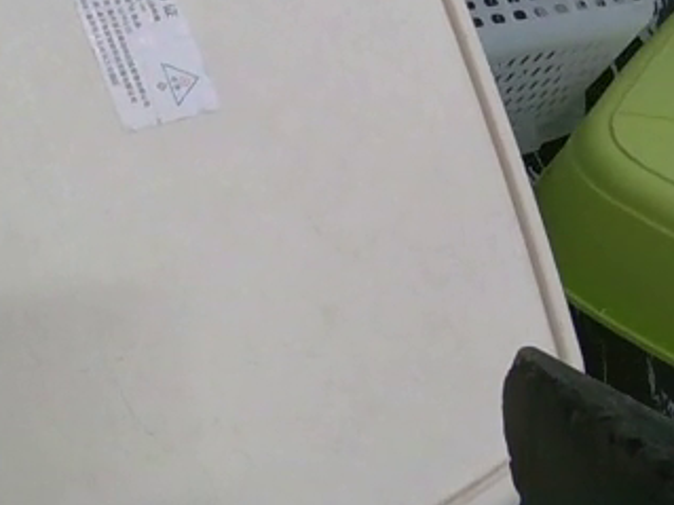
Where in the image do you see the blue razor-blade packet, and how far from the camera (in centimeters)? I can't see the blue razor-blade packet here.
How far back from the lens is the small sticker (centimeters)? 24.9 centimeters.
